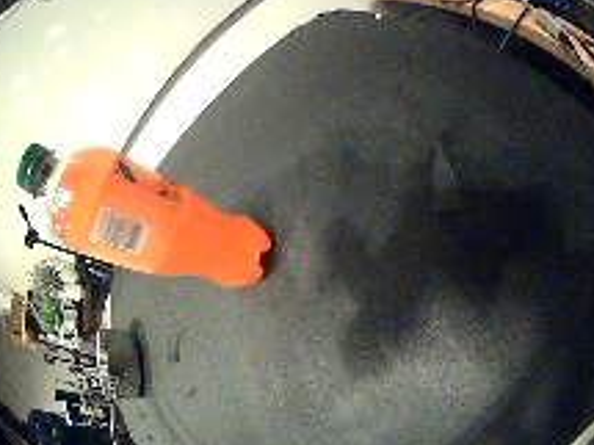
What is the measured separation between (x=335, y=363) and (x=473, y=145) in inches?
8.22

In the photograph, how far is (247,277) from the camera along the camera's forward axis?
197 mm

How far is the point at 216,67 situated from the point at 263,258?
627 millimetres

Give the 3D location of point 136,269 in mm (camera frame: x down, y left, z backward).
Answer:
(37, 115, -127)

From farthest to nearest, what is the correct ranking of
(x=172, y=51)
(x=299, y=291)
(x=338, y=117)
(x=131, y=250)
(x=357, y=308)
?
(x=172, y=51), (x=338, y=117), (x=299, y=291), (x=357, y=308), (x=131, y=250)

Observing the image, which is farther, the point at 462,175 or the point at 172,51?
the point at 172,51

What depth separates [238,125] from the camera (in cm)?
37.9

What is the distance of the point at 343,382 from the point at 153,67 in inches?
31.74

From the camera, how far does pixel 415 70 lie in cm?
18.5

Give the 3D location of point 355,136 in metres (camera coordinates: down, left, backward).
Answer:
(-0.091, -0.063, -0.207)

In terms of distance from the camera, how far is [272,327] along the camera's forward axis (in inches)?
7.46

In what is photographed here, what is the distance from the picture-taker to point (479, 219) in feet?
0.39

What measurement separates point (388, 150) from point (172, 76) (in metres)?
0.69

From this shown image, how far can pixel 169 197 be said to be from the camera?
127mm

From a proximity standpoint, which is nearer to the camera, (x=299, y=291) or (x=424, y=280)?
(x=424, y=280)

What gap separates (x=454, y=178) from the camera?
0.14 m

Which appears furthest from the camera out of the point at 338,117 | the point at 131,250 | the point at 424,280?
the point at 338,117

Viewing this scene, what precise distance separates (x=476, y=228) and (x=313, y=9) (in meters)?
0.71

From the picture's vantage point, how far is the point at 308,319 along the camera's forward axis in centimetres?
17.3

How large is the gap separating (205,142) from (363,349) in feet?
1.66

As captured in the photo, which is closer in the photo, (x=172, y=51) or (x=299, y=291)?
(x=299, y=291)

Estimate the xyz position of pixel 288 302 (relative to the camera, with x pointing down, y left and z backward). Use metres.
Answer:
(0.074, 0.008, -0.188)

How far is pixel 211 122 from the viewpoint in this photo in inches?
19.35
